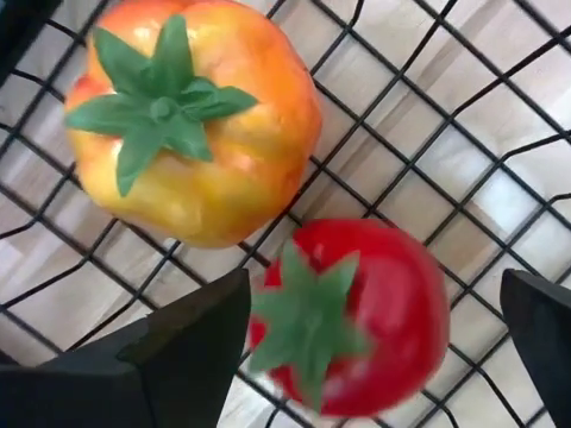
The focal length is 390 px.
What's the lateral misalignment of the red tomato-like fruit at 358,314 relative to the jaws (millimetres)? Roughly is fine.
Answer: left 6 mm
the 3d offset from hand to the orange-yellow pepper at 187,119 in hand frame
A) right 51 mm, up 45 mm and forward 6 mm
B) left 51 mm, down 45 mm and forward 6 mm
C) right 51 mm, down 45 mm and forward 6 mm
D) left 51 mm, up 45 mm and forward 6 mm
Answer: D
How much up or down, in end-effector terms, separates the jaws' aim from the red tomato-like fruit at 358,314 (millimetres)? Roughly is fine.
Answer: down 11 mm
